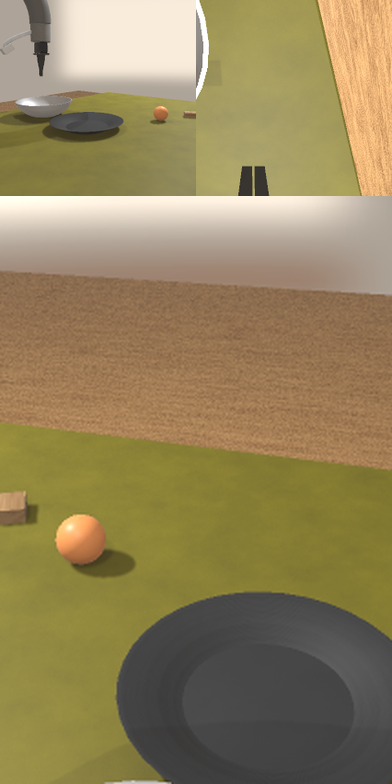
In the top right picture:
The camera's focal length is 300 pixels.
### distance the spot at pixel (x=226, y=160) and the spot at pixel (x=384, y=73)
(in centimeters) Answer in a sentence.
The segment joining the spot at pixel (x=226, y=160) and the spot at pixel (x=384, y=73) has a length of 103.0 centimeters.

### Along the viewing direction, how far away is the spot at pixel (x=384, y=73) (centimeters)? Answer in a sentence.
The distance between the lens and the spot at pixel (x=384, y=73) is 122.9 centimeters.

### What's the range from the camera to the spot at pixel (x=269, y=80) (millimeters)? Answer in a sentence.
Along the camera's viewing axis, the spot at pixel (x=269, y=80) is 246 millimeters out.

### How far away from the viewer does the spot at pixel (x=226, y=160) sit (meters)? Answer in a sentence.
The spot at pixel (x=226, y=160) appears at a camera distance of 0.298 meters.

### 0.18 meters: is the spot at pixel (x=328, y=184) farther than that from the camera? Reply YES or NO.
YES

